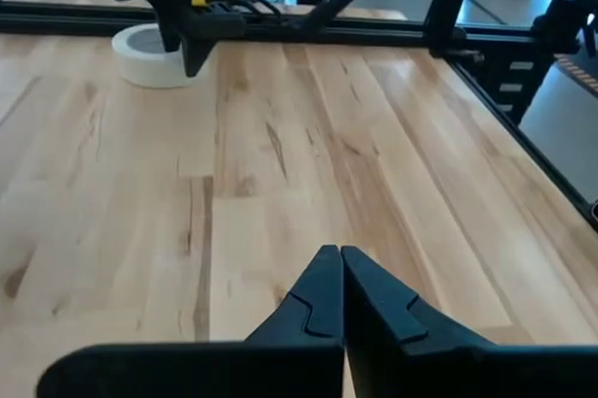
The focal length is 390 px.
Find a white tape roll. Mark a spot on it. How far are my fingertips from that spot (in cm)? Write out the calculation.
Where the fingertips would meet: pixel (346, 268), depth: about 11.0 cm
White tape roll: pixel (151, 67), depth: about 46.4 cm
Forward = object depth - fingertip depth = 46.4 - 11.0 = 35.4 cm
Right of the fingertips: about -20.0 cm
Down from the fingertips: about -17.7 cm
Distance = sqrt(forward^2 + right^2 + down^2) = sqrt(35.4^2 + (-20.0)^2 + (-17.7)^2) = 44.3 cm
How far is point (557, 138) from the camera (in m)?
2.039
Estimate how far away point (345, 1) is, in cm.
59.8
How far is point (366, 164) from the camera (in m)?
0.415
